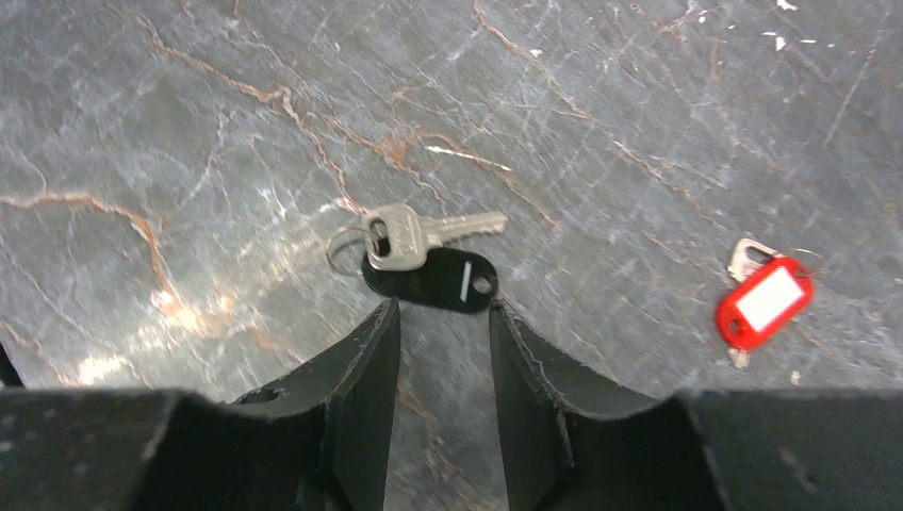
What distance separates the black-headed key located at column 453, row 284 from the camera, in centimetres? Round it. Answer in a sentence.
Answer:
Along the camera's viewing axis, the black-headed key located at column 453, row 284 is 16 centimetres out.
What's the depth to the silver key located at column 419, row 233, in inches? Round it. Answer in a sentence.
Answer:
From the lens, the silver key located at column 419, row 233 is about 6 inches away.
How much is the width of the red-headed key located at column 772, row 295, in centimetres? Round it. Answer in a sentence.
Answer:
The red-headed key located at column 772, row 295 measures 2 centimetres across.
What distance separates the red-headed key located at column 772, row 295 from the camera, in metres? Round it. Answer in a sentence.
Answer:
Along the camera's viewing axis, the red-headed key located at column 772, row 295 is 0.18 metres out.
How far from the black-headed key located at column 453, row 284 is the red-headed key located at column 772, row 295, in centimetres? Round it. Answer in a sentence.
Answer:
The actual distance between the red-headed key located at column 772, row 295 and the black-headed key located at column 453, row 284 is close to 13 centimetres.
